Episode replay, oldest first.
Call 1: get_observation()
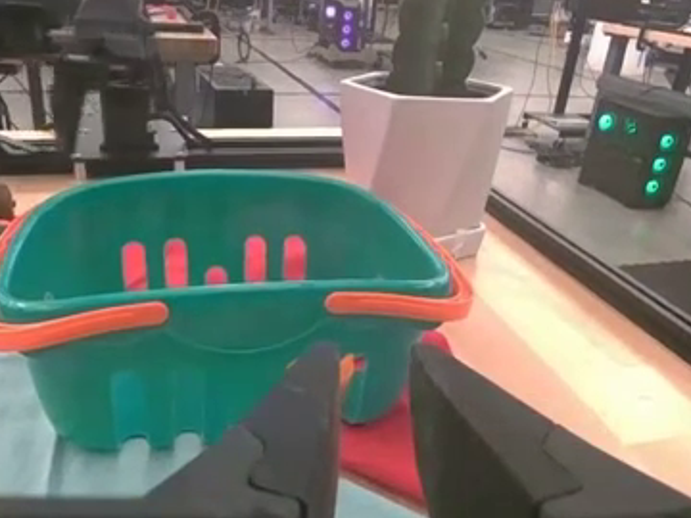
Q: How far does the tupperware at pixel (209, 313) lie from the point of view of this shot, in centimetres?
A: 26.2
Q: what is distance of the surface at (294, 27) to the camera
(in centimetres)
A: 452.0
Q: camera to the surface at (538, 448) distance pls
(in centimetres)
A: 6.9
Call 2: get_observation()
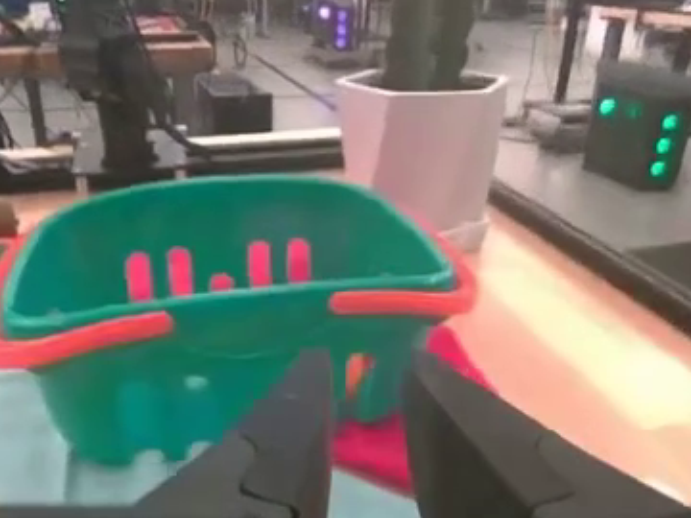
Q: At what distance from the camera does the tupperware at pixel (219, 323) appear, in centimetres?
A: 26.3
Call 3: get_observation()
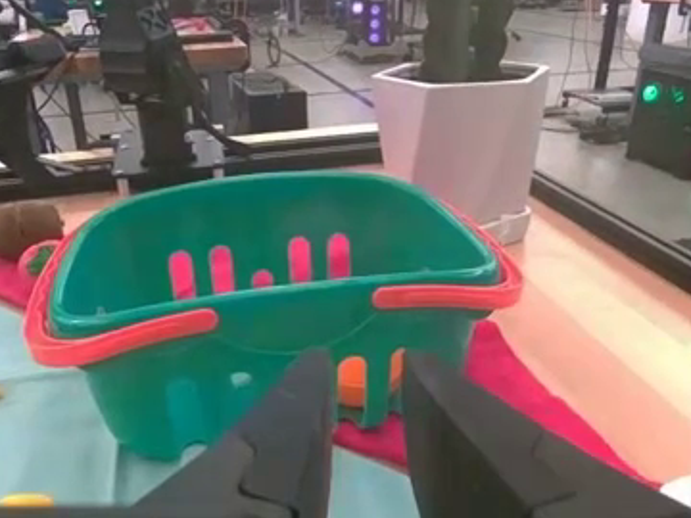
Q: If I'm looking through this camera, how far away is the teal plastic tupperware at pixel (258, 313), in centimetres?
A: 26.4
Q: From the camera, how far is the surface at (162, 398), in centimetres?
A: 28.0
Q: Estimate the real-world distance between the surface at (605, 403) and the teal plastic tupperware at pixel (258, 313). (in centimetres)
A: 21.3
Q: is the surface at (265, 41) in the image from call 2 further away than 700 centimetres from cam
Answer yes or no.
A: No.
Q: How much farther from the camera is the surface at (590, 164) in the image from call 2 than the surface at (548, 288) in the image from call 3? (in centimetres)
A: 282.6
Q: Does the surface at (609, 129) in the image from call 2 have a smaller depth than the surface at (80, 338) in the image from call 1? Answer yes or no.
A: No.
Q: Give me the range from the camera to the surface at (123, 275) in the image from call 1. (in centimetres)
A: 39.2
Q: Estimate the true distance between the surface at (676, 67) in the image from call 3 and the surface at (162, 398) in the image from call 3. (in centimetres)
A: 331.9
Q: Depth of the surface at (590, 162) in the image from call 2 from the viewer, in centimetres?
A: 330.5
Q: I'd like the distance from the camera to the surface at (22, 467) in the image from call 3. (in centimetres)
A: 30.8
